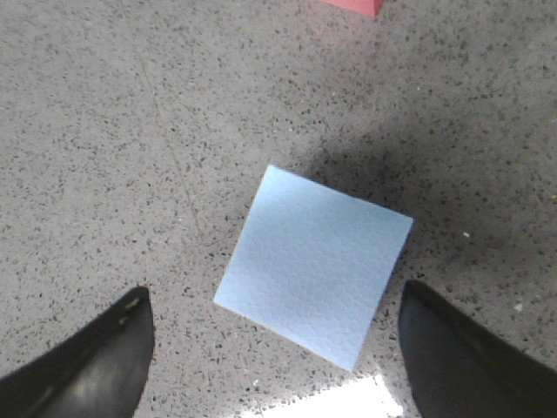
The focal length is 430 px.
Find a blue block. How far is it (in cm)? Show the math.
Location: (312, 263)
Endpoints: (240, 238), (382, 295)
Size in the image = sqrt((382 - 240)^2 + (295 - 238)^2) = 153 px
Actual size ≈ 5.8 cm
Depth = focal length * actual size / size in the image = 430 * 5.8 / 153 = 16.3 cm
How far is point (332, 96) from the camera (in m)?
0.233
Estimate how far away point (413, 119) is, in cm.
22.0
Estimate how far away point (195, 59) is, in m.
0.256
